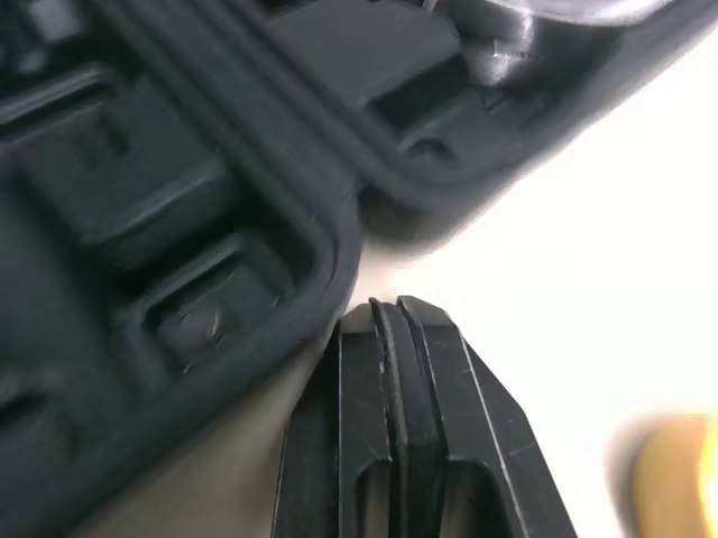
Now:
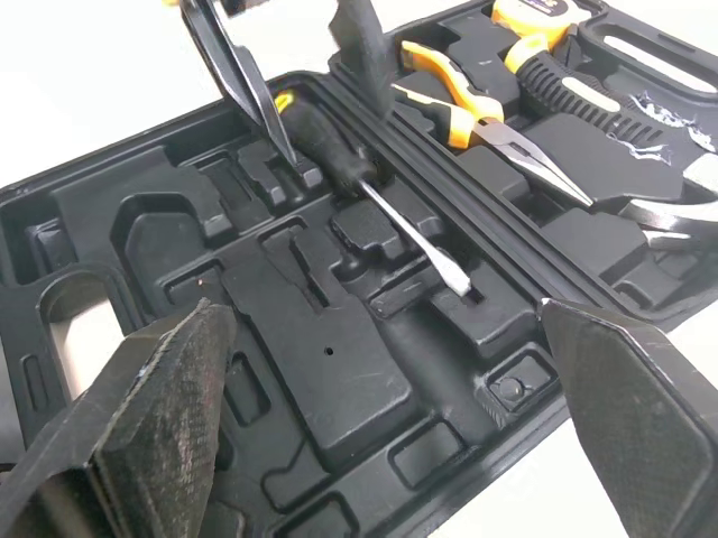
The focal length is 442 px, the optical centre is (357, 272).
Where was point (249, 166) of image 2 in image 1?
out of view
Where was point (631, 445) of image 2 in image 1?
on the gripper
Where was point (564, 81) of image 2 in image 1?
out of view
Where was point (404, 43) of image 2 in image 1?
out of view
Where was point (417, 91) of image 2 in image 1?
out of view
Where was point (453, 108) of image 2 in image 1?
out of view
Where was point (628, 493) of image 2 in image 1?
on the gripper
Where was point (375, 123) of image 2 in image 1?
out of view
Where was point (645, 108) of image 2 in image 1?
out of view
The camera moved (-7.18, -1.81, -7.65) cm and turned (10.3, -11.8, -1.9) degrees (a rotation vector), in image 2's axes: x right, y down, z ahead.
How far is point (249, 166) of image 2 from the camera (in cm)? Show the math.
In image 1: out of view, so can't triangulate
Estimated depth ≈ 22.2 cm
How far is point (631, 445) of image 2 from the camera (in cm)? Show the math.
In image 1: it moves with the camera, so can't triangulate
Estimated depth ≈ 6.9 cm
